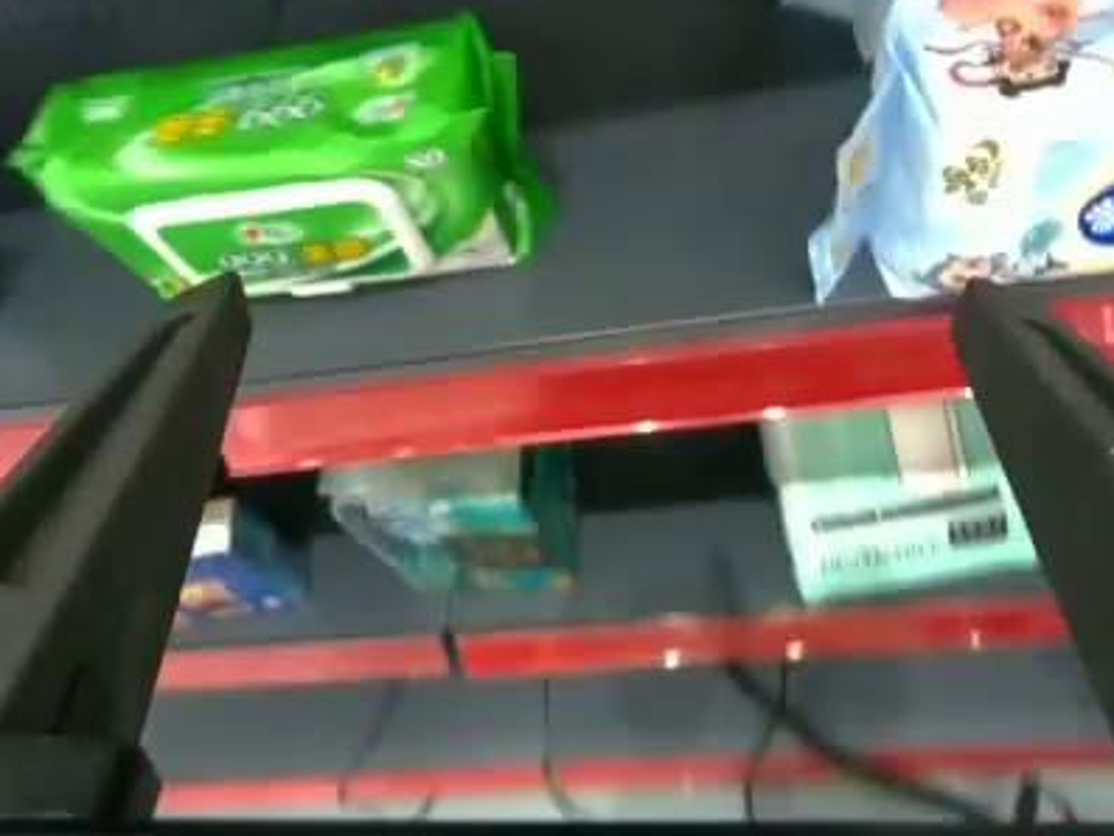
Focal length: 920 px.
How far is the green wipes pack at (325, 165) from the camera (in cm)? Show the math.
True span ≈ 18.9 cm
Edge pixels: (60, 211), (516, 133)
Span in pixels = √((516 − 60)² + (211 − 133)²) = 463 px
Depth = focal length × true span ÷ span in pixels = 920 × 18.9 ÷ 463 = 37.6 cm
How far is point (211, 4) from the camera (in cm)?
57.7
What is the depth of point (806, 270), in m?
0.384
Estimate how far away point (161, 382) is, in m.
0.107
